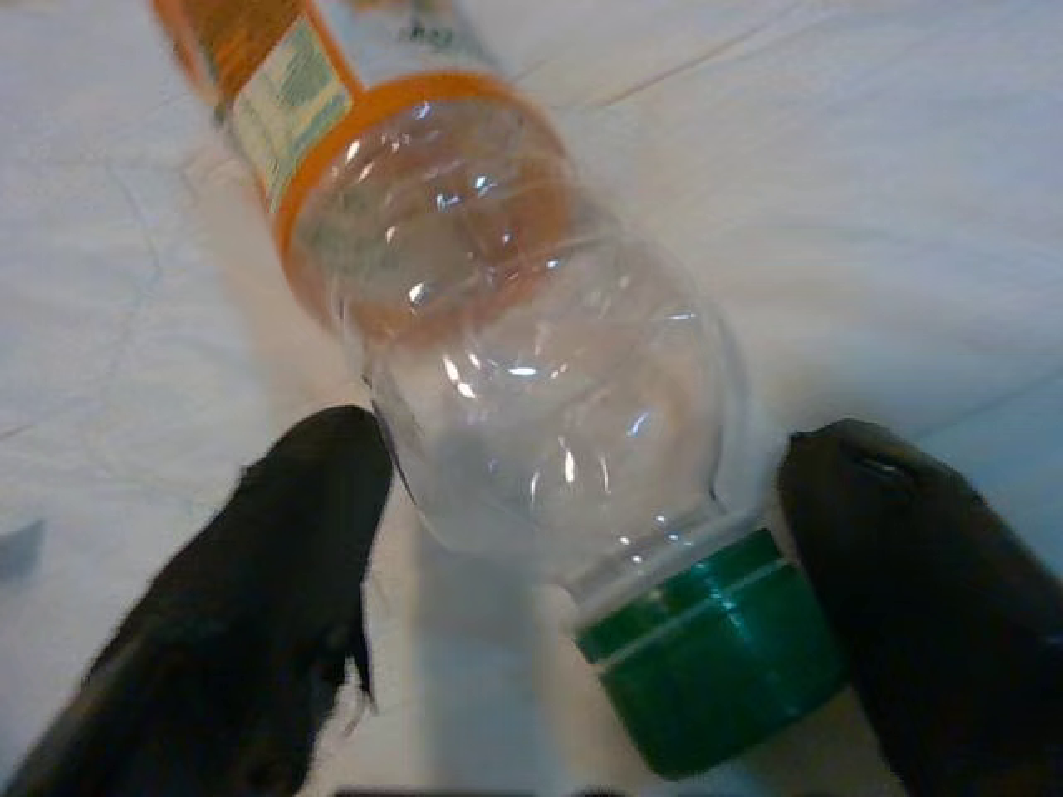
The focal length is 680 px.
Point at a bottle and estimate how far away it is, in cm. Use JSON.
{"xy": [548, 366], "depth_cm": 9.7}
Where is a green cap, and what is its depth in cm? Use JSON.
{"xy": [718, 656], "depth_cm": 8.0}
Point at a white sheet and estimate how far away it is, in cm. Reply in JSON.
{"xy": [847, 165], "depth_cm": 10.8}
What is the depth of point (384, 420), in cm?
10.4
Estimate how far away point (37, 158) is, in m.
0.176
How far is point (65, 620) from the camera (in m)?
0.120
